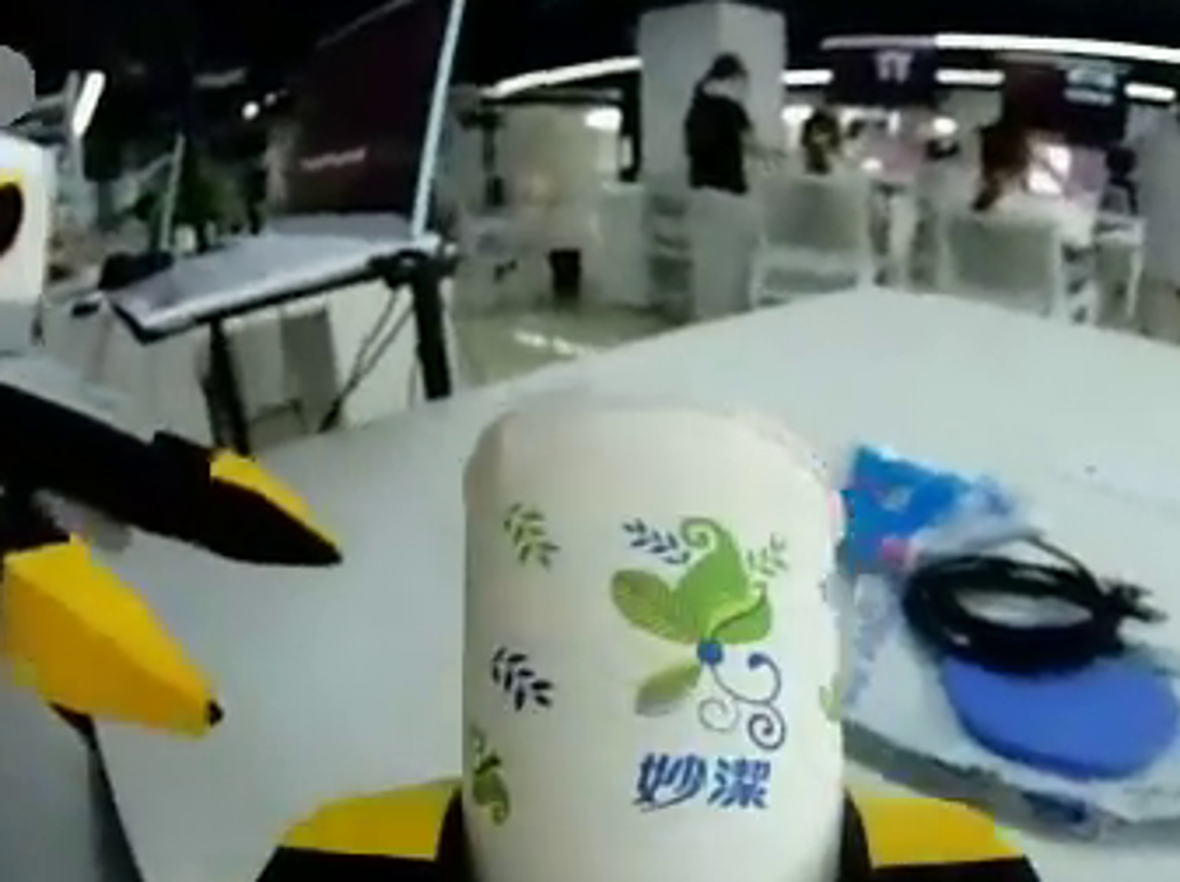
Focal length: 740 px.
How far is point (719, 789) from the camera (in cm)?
8.0
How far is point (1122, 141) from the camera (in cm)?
246.3
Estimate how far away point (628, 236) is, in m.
3.968
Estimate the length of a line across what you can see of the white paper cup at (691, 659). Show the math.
True size ≈ 5.1 cm
Opposite edges: (467, 659), (838, 659)
Size in the image = 838 − 467 = 371 px
